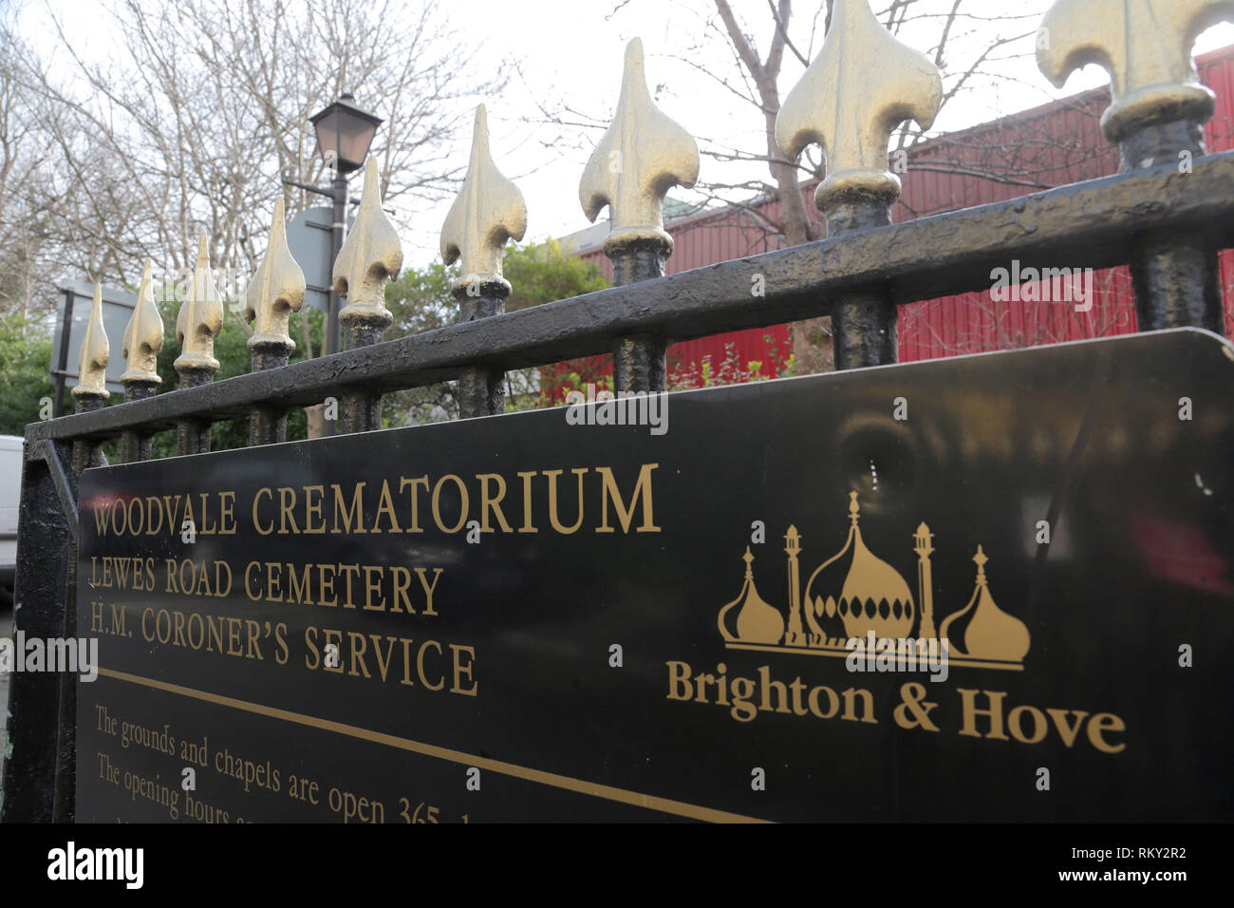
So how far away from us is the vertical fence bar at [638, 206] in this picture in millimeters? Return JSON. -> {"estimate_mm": 1180}
